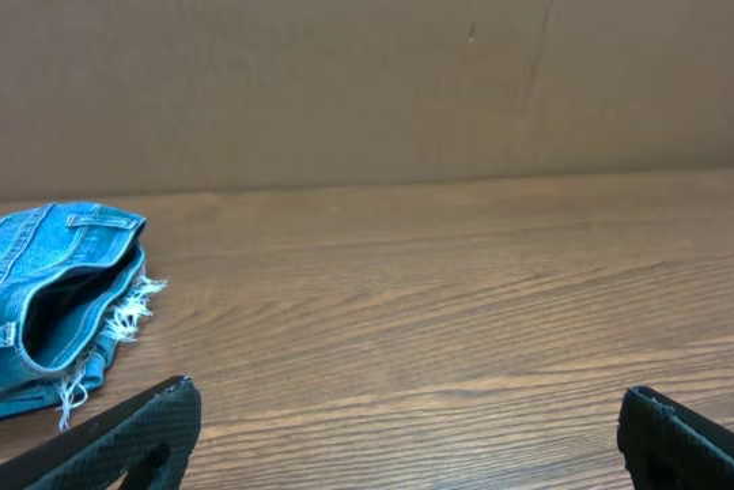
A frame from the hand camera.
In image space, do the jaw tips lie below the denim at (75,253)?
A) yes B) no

A)

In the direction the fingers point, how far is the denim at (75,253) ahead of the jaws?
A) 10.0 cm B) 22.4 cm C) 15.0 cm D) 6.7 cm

B)

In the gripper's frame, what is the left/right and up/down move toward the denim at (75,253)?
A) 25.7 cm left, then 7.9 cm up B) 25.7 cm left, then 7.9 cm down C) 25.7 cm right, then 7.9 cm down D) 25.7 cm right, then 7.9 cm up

B)

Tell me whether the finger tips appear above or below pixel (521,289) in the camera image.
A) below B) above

A)

